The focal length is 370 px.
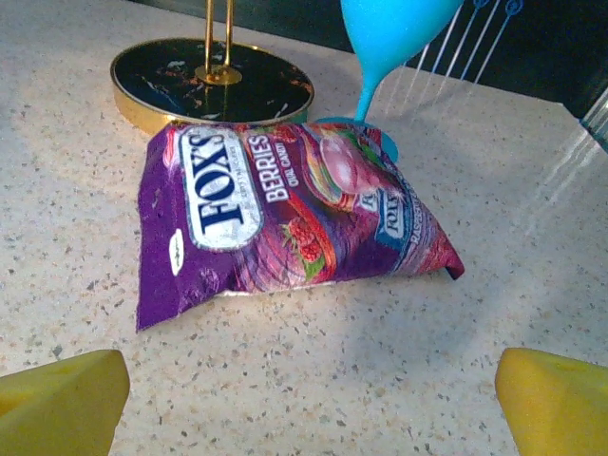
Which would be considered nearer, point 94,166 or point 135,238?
point 135,238

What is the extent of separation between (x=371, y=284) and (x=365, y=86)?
14.4 centimetres

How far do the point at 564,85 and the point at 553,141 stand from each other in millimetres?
132

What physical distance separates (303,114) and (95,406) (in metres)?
0.24

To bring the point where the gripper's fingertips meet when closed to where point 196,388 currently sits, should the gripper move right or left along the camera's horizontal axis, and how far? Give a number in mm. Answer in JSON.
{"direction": "left", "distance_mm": 44}

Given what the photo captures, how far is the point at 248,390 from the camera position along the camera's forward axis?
0.15 metres

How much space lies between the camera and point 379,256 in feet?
0.60

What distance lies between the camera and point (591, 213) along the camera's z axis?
291 millimetres

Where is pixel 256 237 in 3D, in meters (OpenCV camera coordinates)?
(-0.022, 0.003, 0.167)

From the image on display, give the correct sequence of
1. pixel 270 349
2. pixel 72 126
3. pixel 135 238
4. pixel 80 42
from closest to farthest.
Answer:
1. pixel 270 349
2. pixel 135 238
3. pixel 72 126
4. pixel 80 42

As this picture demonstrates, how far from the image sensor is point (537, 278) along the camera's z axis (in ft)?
0.73

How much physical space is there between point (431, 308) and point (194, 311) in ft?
0.39

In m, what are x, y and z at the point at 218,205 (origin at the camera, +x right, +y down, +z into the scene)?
(-0.042, -0.013, 0.178)

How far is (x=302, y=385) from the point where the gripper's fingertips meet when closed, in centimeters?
6.5

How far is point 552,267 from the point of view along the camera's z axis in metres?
0.23

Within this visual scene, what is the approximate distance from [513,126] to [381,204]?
276mm

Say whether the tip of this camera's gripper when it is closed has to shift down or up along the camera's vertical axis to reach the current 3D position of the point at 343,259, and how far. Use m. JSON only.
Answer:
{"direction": "up", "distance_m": 0.021}

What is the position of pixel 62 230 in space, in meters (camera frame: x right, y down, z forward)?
(-0.121, -0.001, 0.183)

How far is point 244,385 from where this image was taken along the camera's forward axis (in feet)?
0.48

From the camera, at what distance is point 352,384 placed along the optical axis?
0.16 m

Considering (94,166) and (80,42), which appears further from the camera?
(80,42)

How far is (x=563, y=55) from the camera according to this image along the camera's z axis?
1.406 ft

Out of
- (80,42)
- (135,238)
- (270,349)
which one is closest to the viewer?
(270,349)

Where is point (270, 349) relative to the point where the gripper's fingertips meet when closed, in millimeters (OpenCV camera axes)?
(-17, 16, 67)

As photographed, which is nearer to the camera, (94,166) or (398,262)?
(398,262)

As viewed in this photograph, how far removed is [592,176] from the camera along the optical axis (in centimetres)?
33.7

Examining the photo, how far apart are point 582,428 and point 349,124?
0.715 ft
